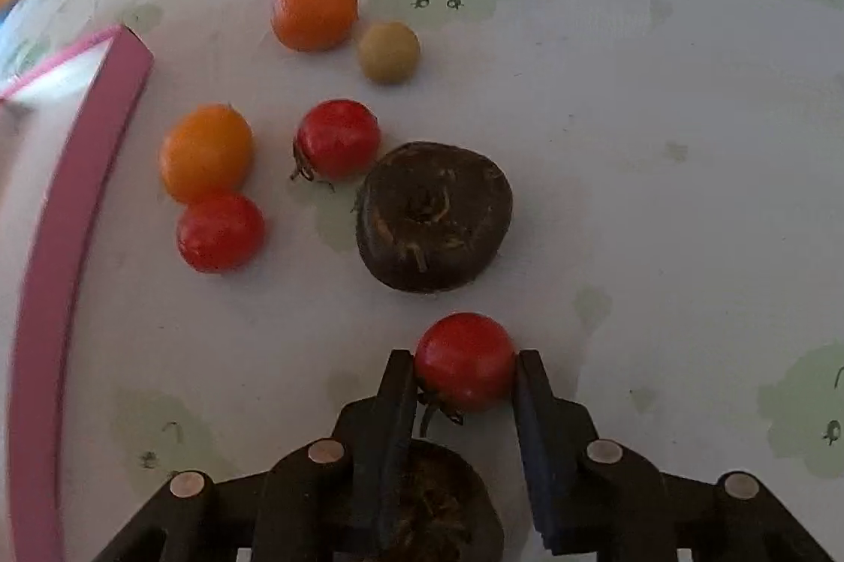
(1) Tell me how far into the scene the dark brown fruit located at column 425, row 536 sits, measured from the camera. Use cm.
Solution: Around 8.9 cm
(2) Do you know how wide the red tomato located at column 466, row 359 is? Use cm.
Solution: Around 2.4 cm
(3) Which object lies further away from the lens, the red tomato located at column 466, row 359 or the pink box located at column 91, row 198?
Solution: The pink box
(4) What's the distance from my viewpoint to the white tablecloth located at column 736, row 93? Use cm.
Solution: Around 14.2 cm
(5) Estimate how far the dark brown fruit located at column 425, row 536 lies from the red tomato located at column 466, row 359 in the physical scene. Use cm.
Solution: Around 4.3 cm
